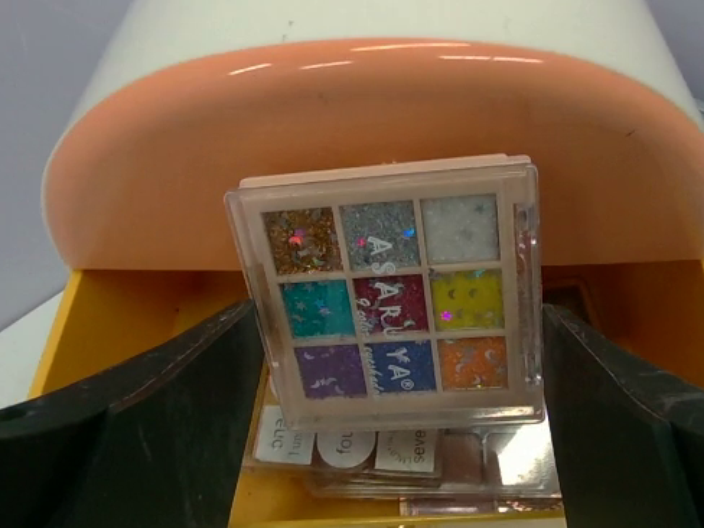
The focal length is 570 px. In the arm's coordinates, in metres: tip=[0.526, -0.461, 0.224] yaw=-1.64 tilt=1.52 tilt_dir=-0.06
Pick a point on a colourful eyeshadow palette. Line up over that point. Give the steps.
Colourful eyeshadow palette: pixel (393, 273)
Going straight down, the gripper lands at: (401, 317)
Error right in the image ≈ -0.001 m
Error up in the image ≈ -0.001 m
Image right, in the arm's axes = (cos(yaw), sin(yaw)) = (cos(-1.64), sin(-1.64)) = (-0.069, -0.998)
Image up, in the arm's axes = (-sin(yaw), cos(yaw)) = (0.998, -0.069)
Move = error right · image right + error up · image up = -0.001 · (-0.069, -0.998) + (-0.001) · (0.998, -0.069) = (-0.001, 0.001) m
Goal = tip + move = (0.526, -0.461) + (-0.001, 0.001) = (0.525, -0.460) m
Distance to move = √((-0.001)² + 0.001²) = 0.001 m
Already lined up (within 0.02 m)? 0.001 < 0.02, so yes
